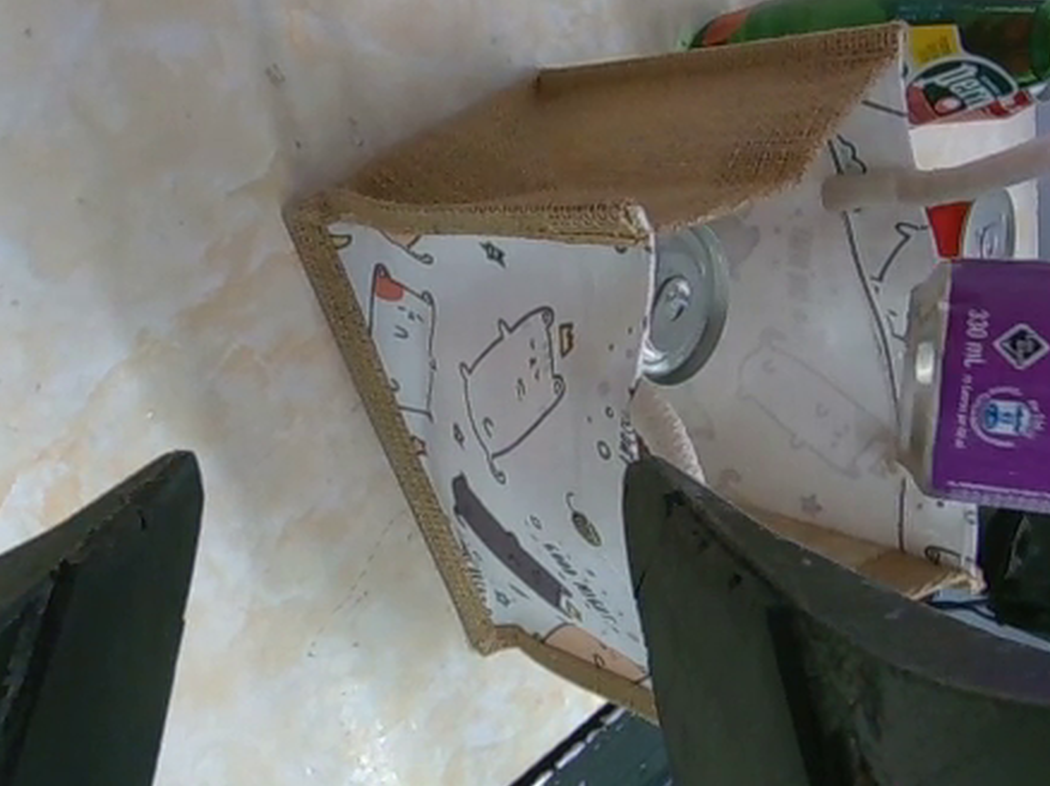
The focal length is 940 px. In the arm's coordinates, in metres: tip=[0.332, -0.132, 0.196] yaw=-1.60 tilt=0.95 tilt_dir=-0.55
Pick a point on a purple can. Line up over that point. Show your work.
Purple can: at (1032, 382)
Where the gripper would land: (95, 383)
Offset right in the picture ~ 0.165 m
Offset up in the picture ~ 0.007 m
Picture right, in the arm's axes = (cos(yaw), sin(yaw)) = (cos(-1.60), sin(-1.60)) = (-0.029, -1.000)
Picture up, in the arm's axes = (-sin(yaw), cos(yaw)) = (1.000, -0.029)
Move = offset right * picture right + offset up * picture up = 0.165 * (-0.029, -1.000) + 0.007 * (1.000, -0.029) = (0.002, -0.165) m
Target = tip + move = (0.332, -0.132) + (0.002, -0.165) = (0.334, -0.297) m
Distance to move = sqrt(0.002**2 + (-0.165)**2) = 0.165 m
Already lined up (within 0.02 m)? 0.165 >= 0.02, so no
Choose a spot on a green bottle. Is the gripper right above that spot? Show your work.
Green bottle: at (984, 49)
Where the gripper would land: (95, 383)
Offset right in the picture ~ 0.304 m
Offset up in the picture ~ 0.119 m
Picture right, in the arm's axes = (cos(yaw), sin(yaw)) = (cos(-1.60), sin(-1.60)) = (-0.029, -1.000)
Picture up, in the arm's axes = (-sin(yaw), cos(yaw)) = (1.000, -0.029)
Move = offset right * picture right + offset up * picture up = 0.304 * (-0.029, -1.000) + 0.119 * (1.000, -0.029) = (0.110, -0.307) m
Target = tip + move = (0.332, -0.132) + (0.110, -0.307) = (0.442, -0.439) m
Distance to move = sqrt(0.110**2 + (-0.307)**2) = 0.326 m
Lined up (within 0.02 m)? 0.326 >= 0.02, so no
